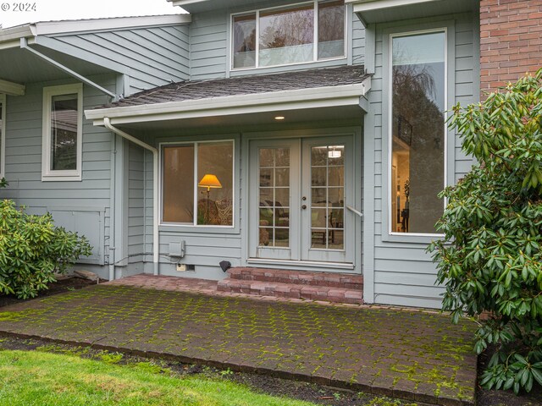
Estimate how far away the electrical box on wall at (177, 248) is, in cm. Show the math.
Edges: (180, 240), (180, 258)
Real span ≈ 30.0 cm
Span in the image = 258 - 240 = 18 px
Focal length ≈ 440 px
Depth = focal length * real span / span in the image = 440 * 30.0 / 18 = 733.3 cm
